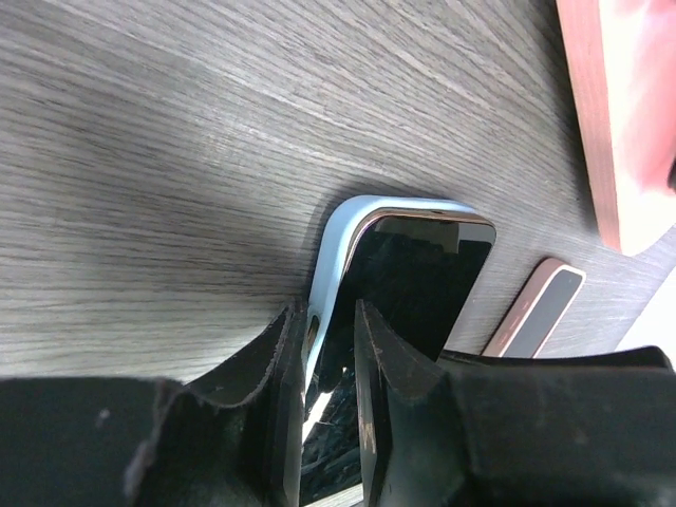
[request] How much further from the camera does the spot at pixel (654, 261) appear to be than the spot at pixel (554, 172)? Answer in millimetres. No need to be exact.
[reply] 293
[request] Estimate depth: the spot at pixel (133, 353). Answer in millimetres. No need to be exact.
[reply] 120
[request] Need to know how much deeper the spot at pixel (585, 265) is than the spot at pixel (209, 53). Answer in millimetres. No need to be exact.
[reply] 256
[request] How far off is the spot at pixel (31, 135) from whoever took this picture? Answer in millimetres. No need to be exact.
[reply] 81
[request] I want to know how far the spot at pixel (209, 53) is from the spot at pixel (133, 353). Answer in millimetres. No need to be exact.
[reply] 85
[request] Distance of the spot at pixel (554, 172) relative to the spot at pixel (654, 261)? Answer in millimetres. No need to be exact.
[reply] 409
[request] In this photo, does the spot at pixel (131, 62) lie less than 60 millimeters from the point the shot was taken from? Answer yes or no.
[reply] No.
